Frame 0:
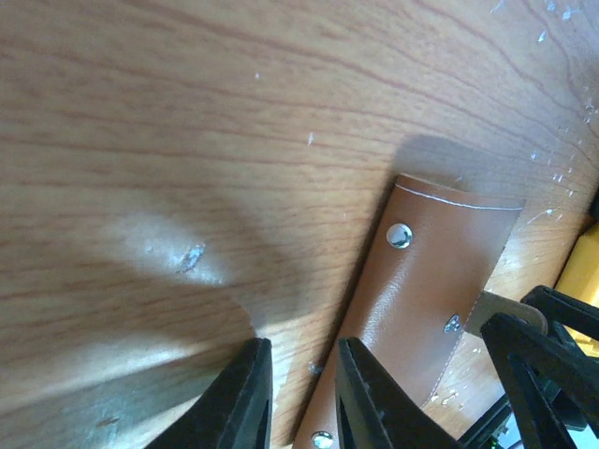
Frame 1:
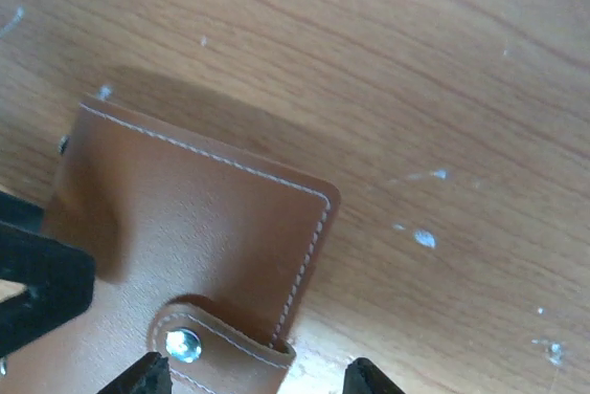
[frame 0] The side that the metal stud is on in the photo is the right.
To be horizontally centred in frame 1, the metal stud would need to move right.
